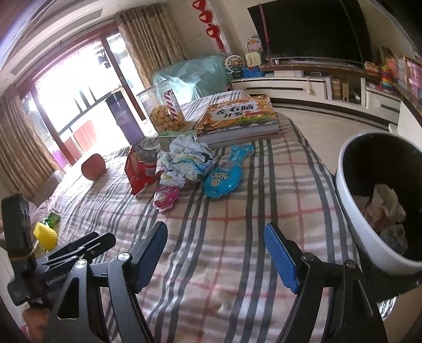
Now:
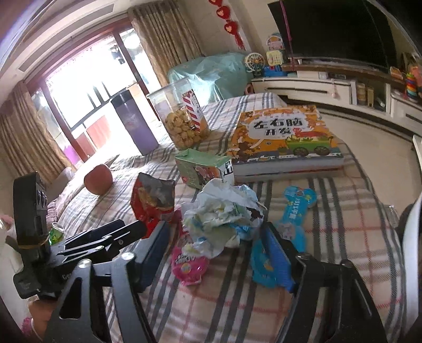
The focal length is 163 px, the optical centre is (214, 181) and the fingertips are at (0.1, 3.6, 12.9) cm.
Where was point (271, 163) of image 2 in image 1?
[224, 133]
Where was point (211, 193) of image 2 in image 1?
[178, 144]
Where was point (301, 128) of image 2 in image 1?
[251, 110]
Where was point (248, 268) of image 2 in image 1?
[204, 194]
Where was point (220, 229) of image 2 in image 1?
[183, 164]
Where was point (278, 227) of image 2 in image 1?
[221, 164]
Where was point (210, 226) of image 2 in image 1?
[176, 161]
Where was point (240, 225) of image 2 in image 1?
[196, 164]
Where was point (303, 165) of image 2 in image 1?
[247, 132]
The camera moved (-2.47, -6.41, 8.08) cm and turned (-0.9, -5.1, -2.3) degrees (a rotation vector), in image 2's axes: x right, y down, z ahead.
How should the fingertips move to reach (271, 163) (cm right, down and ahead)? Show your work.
Match in image 1: (224, 133)
Lens distortion: small
With the camera's turn undone = (224, 133) rotated by (0.9, 5.1, 2.3) degrees = (241, 130)
Shift in y = 130 - 163 = -33 px
Pixels from centre = 130 - 181 = -51 px
Depth = (focal length * move down - pixels from centre * move ahead) / shift = (163 * (-6.41) - (-51) * 8.08) / (-33) = (-1044.83 - (-412.08)) / (-33) = -632.75 / (-33) = 19.2 cm
Right of the camera ≈ 7.2 cm
Down from the camera ≈ -2.1 cm
From the fingertips = (right, down, depth) - fingertips = (7.2, -2.1, 19.2) - (0.1, 3.6, 12.9) = (7.1, -5.7, 6.3) cm
Is that point where the fingertips would close? no
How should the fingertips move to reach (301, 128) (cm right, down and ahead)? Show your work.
Match in image 1: (251, 110)
Lens distortion: too large to triangulate
Depth ≈ 21.4 cm
Right of the camera ≈ 13.4 cm
Down from the camera ≈ -8.0 cm
From the fingertips = (right, down, depth) - fingertips = (13.4, -8.0, 21.4) - (0.1, 3.6, 12.9) = (13.3, -11.6, 8.5) cm
Is that point where the fingertips would close? no
